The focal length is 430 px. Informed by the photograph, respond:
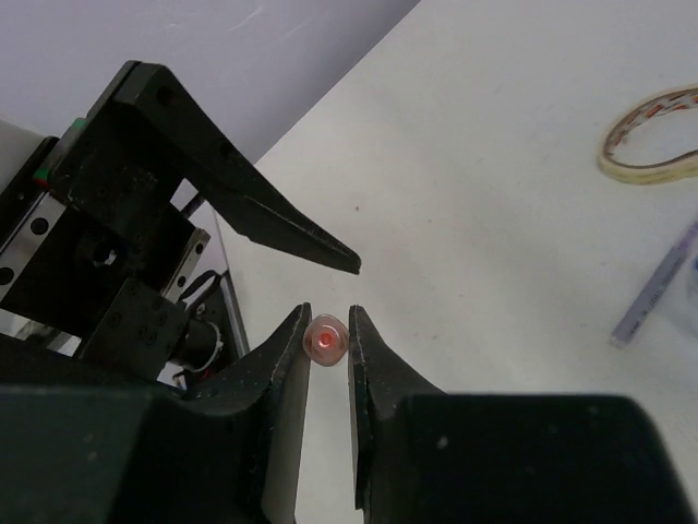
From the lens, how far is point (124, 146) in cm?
16.6

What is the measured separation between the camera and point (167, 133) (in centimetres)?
16.4

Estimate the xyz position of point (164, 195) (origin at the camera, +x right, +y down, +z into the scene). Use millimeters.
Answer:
(-83, -32, 190)

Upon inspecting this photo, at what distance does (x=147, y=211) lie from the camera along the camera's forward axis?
0.18 m

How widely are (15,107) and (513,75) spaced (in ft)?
2.10

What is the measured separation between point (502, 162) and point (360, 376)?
39.3 cm

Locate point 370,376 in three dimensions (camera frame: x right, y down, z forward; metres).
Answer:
(0.004, 0.021, 0.085)

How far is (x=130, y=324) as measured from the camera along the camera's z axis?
0.19m

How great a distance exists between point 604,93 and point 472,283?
215mm

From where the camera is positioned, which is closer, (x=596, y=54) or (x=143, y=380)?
(x=143, y=380)

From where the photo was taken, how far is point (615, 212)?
1.121ft

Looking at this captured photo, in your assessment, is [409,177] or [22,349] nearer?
[22,349]

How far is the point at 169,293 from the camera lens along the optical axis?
0.21 metres

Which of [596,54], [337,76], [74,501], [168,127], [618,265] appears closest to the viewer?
[74,501]

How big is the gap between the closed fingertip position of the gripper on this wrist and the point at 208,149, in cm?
8.9

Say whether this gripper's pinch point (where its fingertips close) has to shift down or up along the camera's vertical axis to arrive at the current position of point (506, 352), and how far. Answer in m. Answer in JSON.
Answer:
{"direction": "down", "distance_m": 0.052}

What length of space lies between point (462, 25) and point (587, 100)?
23.1 cm

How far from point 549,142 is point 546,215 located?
3.16 inches

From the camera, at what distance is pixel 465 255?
406 mm

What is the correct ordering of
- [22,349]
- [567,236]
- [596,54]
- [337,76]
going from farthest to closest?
[337,76], [596,54], [567,236], [22,349]

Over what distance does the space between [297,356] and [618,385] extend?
285 millimetres

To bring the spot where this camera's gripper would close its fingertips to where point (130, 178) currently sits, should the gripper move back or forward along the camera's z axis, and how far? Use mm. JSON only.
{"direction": "forward", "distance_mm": 22}

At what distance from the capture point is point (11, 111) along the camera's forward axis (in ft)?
1.87

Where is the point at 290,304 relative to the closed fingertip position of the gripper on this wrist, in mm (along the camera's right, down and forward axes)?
(-65, 27, 369)

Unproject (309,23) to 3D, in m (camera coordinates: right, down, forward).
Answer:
(-0.061, -0.369, 0.639)

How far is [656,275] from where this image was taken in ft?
1.00

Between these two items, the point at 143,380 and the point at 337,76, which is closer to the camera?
the point at 143,380
